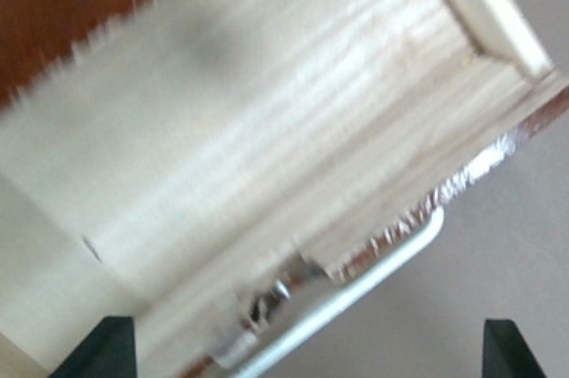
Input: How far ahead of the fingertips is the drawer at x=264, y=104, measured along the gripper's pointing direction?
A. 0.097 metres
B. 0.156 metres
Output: B
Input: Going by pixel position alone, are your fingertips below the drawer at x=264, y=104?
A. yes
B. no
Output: A
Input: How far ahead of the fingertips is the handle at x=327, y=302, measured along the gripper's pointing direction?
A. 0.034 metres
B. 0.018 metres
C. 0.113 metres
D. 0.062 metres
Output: C
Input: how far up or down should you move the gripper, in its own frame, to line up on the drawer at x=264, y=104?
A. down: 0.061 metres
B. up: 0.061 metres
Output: B
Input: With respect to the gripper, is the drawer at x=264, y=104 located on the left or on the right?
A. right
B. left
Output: B
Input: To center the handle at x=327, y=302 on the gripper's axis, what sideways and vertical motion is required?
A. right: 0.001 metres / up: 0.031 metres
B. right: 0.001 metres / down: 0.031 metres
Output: B
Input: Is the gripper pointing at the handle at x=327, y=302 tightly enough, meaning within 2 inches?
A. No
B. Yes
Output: B
